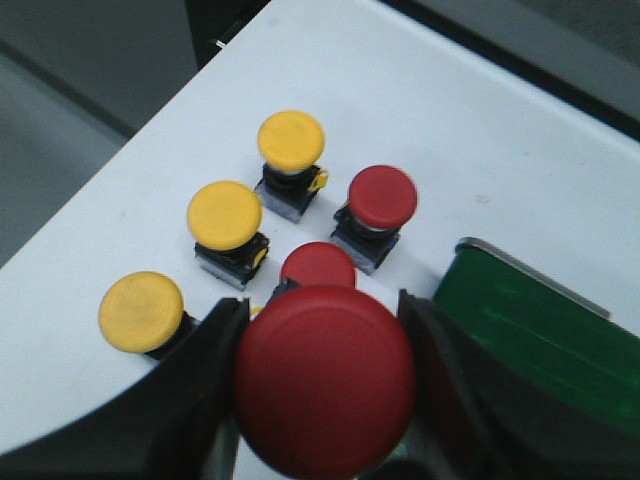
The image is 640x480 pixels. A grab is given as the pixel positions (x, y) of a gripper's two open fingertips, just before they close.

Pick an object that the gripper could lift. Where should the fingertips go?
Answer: [[241, 161], [338, 166]]

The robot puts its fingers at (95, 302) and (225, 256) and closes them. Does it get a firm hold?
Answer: No

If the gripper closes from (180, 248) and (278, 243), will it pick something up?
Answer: Yes

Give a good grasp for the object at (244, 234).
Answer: [[175, 247], [282, 222]]

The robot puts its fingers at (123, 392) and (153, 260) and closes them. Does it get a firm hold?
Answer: Yes

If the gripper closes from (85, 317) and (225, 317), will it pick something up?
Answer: Yes

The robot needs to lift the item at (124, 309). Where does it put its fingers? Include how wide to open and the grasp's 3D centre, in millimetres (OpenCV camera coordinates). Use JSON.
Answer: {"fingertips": [[107, 371], [199, 281]], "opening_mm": 61, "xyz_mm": [-86, 55, 257]}

